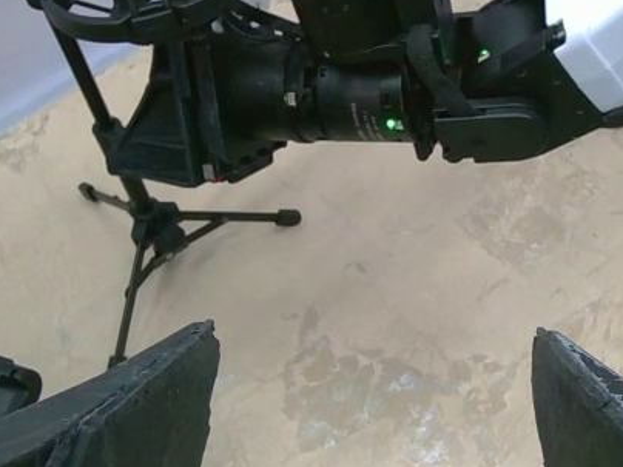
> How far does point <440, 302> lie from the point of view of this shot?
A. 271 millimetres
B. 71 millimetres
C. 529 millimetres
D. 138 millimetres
C. 529 millimetres
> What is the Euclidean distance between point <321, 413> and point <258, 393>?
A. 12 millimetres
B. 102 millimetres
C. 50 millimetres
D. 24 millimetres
C. 50 millimetres
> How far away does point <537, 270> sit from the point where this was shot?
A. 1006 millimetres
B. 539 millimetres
B. 539 millimetres
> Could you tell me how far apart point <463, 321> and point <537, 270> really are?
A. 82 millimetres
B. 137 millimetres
A. 82 millimetres
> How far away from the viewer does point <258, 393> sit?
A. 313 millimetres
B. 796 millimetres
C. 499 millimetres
C. 499 millimetres
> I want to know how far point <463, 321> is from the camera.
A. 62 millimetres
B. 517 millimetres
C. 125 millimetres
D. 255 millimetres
B. 517 millimetres
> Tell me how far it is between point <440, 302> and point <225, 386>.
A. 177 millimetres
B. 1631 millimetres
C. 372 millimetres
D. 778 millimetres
A. 177 millimetres
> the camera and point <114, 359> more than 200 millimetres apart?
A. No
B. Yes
B. Yes
